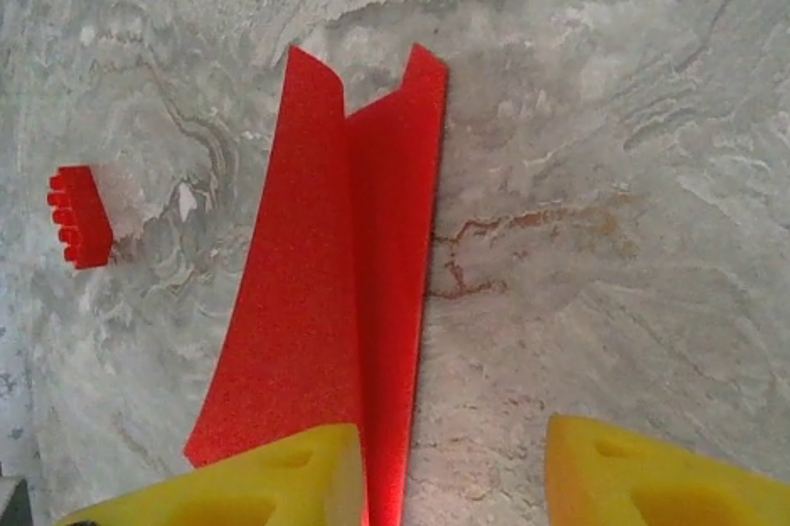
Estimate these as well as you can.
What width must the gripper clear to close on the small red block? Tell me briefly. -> 31 mm, roughly.
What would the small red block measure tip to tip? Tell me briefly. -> Somewhere around 71 mm.
